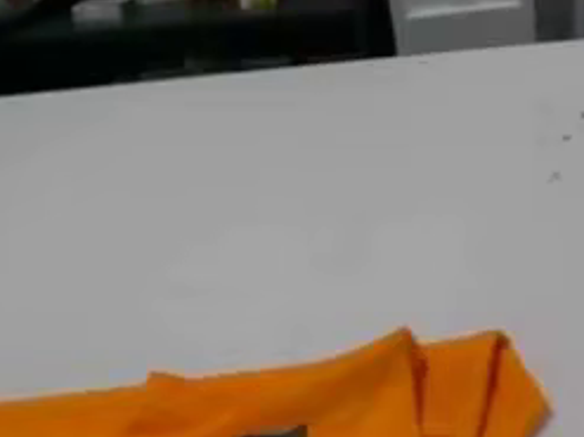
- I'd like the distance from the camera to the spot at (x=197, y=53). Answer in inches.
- 83.8 inches.
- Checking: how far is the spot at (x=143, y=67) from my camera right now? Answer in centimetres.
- 219.4 centimetres.
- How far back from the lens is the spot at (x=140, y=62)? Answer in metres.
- 2.191 metres.
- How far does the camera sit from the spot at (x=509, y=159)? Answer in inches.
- 19.4 inches.
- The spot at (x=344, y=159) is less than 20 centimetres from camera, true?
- No.
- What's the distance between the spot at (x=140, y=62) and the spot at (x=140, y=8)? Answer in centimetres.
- 22.6 centimetres.
